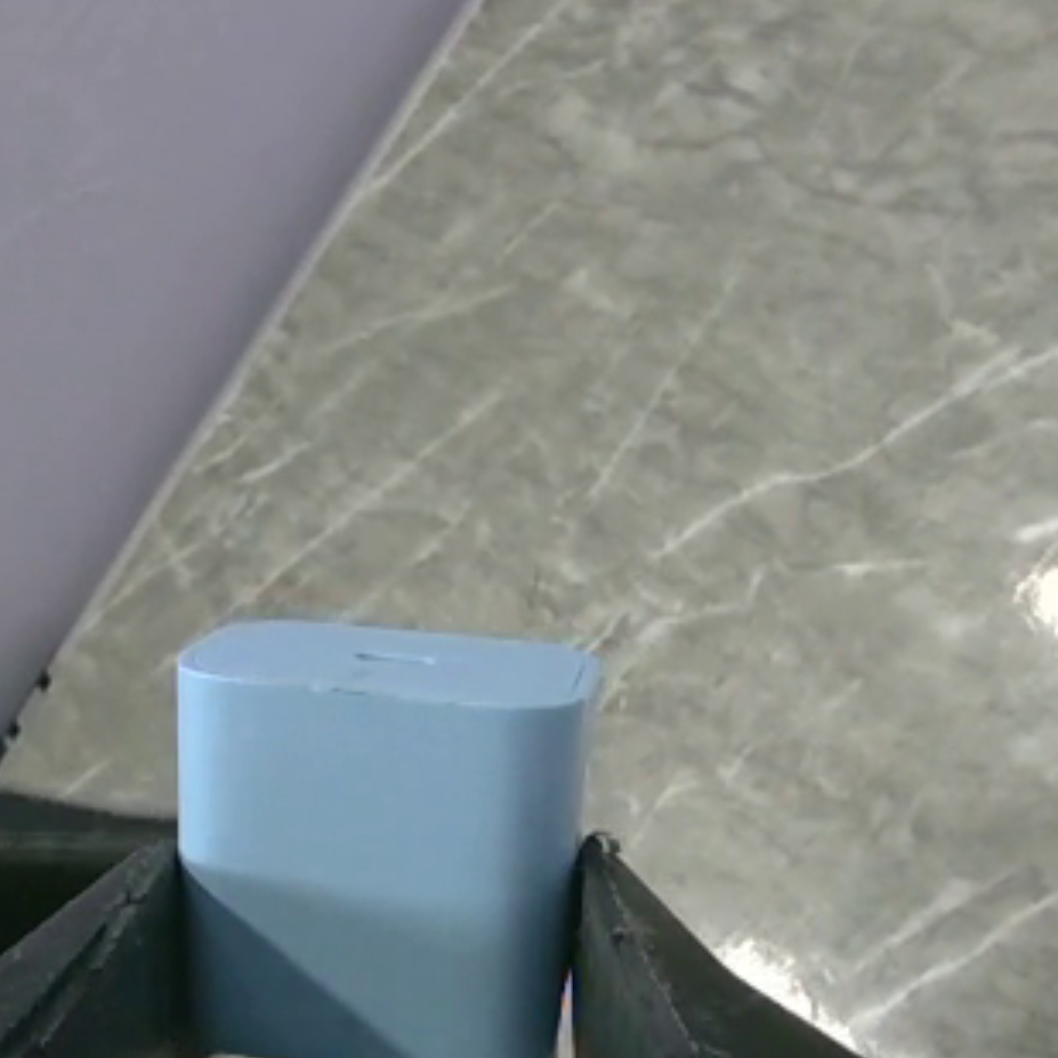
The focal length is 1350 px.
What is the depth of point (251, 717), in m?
0.13
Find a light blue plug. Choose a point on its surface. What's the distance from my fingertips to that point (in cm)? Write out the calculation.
Where the fingertips would meet: at (374, 886), depth ≈ 14.9 cm
Light blue plug: at (378, 778), depth ≈ 12.9 cm
Forward = object depth - fingertip depth = 12.9 - 14.9 = -2.0 cm
Right of the fingertips ≈ 0.1 cm
Down from the fingertips ≈ -1.3 cm
Total distance = √(forward² + right² + down²) = √((-2.0)² + 0.1² + (-1.3)²) = 2.4 cm
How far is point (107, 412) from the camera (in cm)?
59.3
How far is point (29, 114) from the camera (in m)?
0.50
